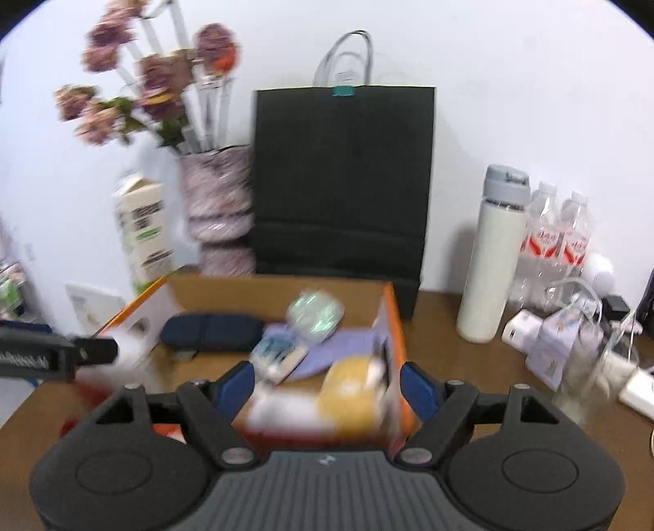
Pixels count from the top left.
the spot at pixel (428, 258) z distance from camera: 50.1 centimetres
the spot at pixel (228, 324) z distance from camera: 36.1 centimetres
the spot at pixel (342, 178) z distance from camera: 37.3 centimetres
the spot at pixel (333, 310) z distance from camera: 36.4 centimetres
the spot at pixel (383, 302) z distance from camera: 36.7 centimetres
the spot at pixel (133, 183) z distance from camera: 36.0 centimetres
